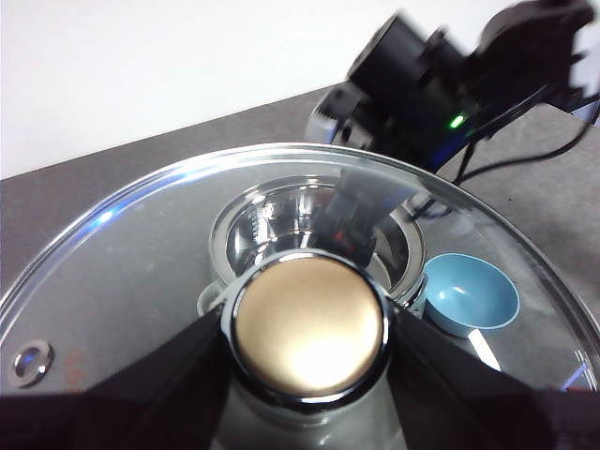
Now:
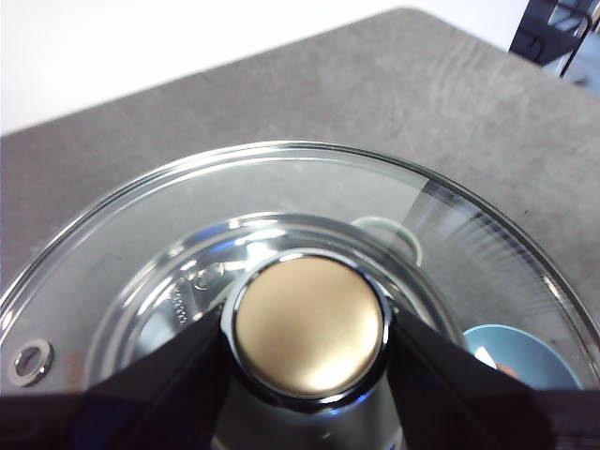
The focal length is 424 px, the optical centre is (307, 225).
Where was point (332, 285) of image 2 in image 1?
moved
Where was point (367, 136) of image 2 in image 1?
hidden
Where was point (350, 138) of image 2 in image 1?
hidden
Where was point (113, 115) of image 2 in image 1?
[205, 131]
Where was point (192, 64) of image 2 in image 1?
[262, 98]
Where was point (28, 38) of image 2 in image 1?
[157, 74]
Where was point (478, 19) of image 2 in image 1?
hidden
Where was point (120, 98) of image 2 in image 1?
[210, 120]
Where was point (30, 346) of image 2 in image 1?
moved
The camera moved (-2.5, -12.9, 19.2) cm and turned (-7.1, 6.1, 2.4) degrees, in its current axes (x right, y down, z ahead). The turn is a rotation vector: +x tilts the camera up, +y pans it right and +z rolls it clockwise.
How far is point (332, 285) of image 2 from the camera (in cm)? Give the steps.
Same point in image 1: it moved, so can't triangulate
Estimated depth ≈ 10.7 cm
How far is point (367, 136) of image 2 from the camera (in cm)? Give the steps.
Same point in image 1: hidden, so can't triangulate
Estimated depth ≈ 64.3 cm
